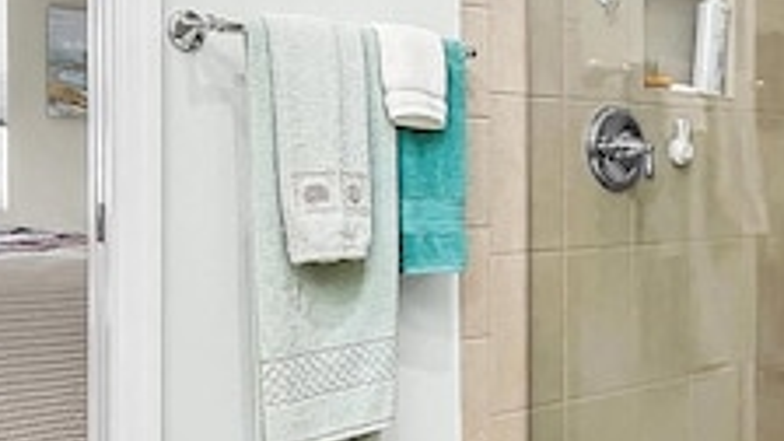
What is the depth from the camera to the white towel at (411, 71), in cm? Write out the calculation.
Edge pixels: (407, 25), (418, 131)
True size across the line of sight ≈ 17.4 cm
Apparent size = √((418 − 407)² + (131 − 25)²) = 107 px
Focal length ≈ 980 px
Distance = focal length × true size ÷ apparent size = 980 × 17.4 ÷ 107 = 159.4 cm
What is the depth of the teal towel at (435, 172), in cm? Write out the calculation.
Edge pixels: (446, 40), (445, 274)
True size across the line of sight ≈ 39.2 cm
Apparent size = √((446 − 445)² + (274 − 40)²) = 234 px
Distance = focal length × true size ÷ apparent size = 980 × 39.2 ÷ 234 = 164.2 cm
